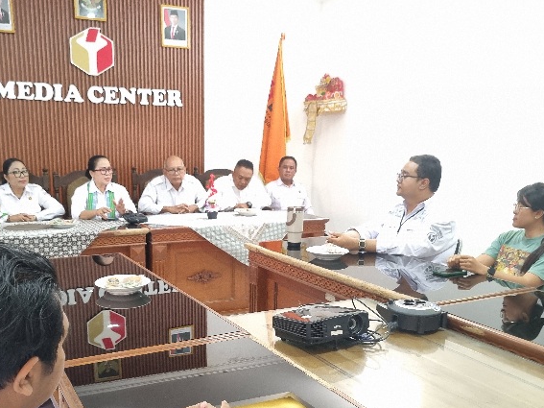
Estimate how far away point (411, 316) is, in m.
2.175
